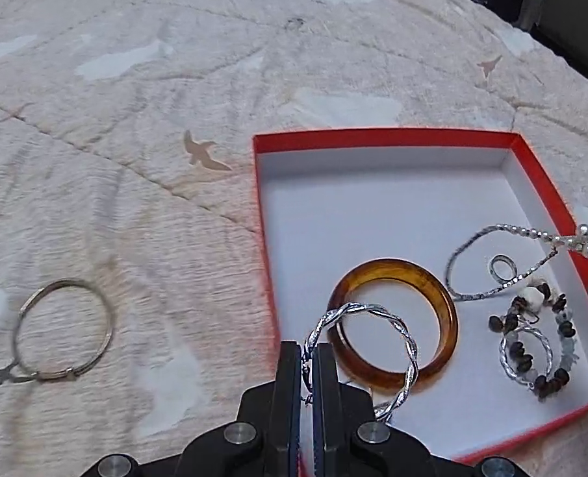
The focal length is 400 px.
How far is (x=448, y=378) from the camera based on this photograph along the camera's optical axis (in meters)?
0.199

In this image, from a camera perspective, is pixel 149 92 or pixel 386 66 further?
pixel 386 66

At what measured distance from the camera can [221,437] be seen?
0.075 m

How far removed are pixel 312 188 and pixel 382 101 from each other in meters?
0.134

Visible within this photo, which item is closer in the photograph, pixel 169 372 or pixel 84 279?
pixel 169 372

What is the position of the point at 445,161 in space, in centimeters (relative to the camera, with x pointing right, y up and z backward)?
(11.3, 5.9, -28.2)

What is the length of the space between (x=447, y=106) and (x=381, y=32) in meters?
0.173

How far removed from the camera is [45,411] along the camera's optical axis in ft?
0.555

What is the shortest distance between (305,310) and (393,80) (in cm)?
26.5

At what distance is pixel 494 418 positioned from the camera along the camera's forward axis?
18.5 cm

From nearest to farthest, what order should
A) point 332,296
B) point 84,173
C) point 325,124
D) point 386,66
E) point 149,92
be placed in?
point 332,296 < point 84,173 < point 325,124 < point 149,92 < point 386,66

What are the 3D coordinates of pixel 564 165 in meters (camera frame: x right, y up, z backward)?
(0.252, 0.070, -0.307)

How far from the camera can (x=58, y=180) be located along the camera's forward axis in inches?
10.69

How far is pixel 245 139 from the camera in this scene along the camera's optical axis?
11.83 inches

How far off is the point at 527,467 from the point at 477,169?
0.723 ft

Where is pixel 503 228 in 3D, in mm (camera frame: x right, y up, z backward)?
(151, 8, -261)

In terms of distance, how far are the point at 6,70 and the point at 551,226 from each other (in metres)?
0.632

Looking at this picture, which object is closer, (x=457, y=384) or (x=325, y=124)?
(x=457, y=384)

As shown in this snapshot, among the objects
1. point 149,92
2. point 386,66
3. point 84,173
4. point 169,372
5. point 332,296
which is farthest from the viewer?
point 386,66

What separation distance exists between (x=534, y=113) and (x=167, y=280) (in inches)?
15.37

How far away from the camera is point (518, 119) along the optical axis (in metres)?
0.348

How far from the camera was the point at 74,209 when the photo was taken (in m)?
0.253

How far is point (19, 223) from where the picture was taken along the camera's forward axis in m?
0.244
